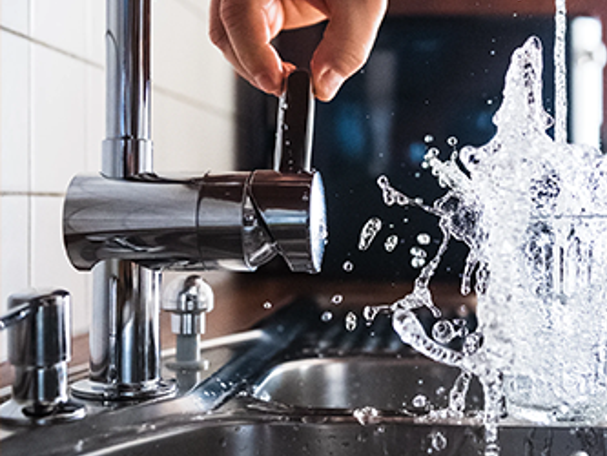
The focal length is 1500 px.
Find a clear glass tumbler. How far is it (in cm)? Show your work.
Location: (564, 318)
Edges: (551, 422), (575, 216)
Size in the image = sqrt((575 - 551)^2 + (422 - 216)^2) = 207 px
True size ≈ 10.3 cm
Distance from the camera = focal length * true size / size in the image = 1500 * 10.3 / 207 = 74.6 cm
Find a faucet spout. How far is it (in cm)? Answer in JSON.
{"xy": [133, 15], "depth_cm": 72.6}
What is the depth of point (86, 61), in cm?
88.7
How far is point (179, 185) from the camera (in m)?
0.70
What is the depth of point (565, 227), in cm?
75.0
